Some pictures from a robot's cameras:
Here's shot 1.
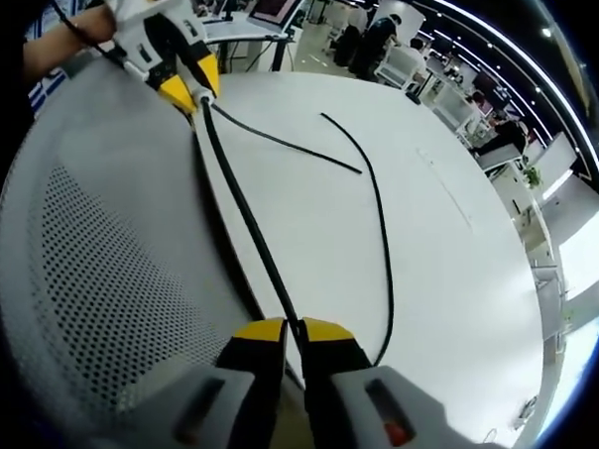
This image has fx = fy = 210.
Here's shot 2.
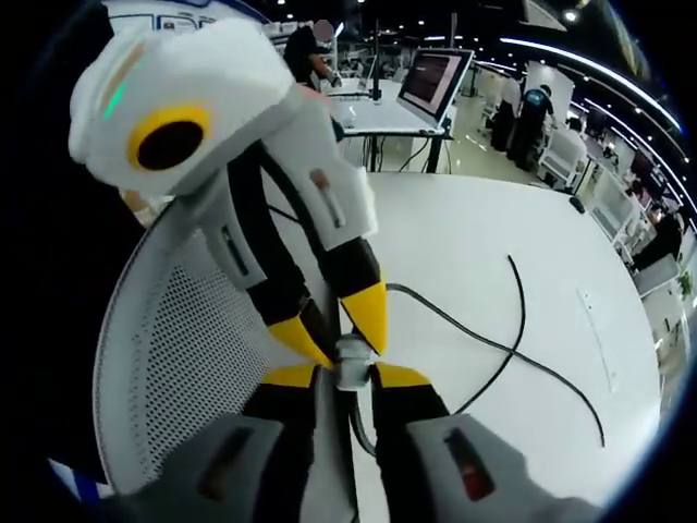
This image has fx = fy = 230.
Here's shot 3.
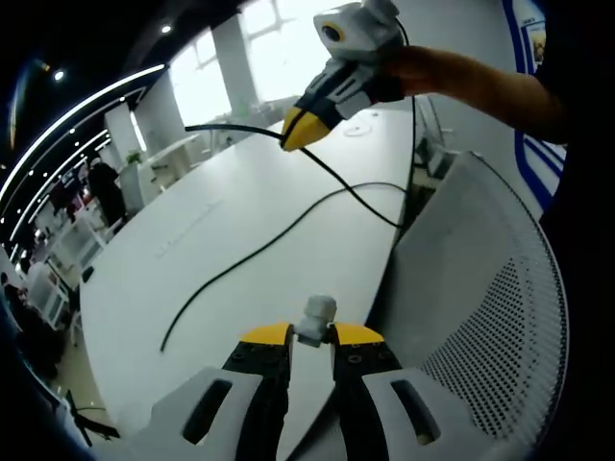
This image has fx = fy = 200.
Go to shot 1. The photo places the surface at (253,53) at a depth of 63 inches.
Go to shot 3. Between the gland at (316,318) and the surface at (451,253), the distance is 7 inches.
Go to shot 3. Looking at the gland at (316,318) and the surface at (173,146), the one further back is the surface at (173,146).
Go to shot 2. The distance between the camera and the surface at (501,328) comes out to 12 inches.
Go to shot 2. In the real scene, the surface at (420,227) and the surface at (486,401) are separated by 14 inches, point to point.
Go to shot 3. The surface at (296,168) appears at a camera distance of 29 inches.
